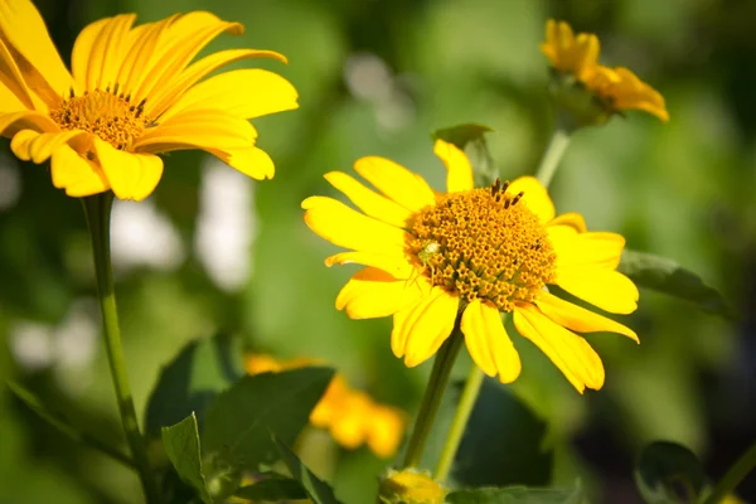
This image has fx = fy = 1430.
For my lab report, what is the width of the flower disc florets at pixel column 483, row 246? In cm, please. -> 2.6 centimetres
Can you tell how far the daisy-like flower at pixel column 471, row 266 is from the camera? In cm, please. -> 24.7 centimetres
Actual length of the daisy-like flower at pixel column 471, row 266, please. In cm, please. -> 6.2 centimetres
